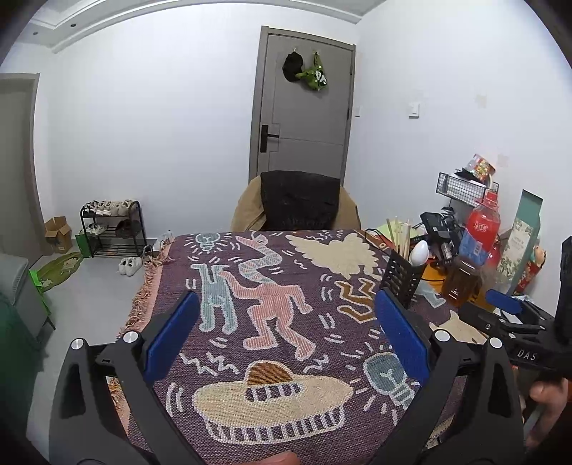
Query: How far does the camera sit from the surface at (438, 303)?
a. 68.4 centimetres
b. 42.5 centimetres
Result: b
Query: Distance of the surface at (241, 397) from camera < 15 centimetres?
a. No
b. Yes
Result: a
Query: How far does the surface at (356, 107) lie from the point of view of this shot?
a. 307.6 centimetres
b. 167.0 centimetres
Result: b
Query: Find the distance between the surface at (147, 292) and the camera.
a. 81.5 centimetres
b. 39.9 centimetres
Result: b
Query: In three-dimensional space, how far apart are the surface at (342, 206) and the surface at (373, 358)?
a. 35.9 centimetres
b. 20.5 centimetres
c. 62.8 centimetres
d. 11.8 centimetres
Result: c
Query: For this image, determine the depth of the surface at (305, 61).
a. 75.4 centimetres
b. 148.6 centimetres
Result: b
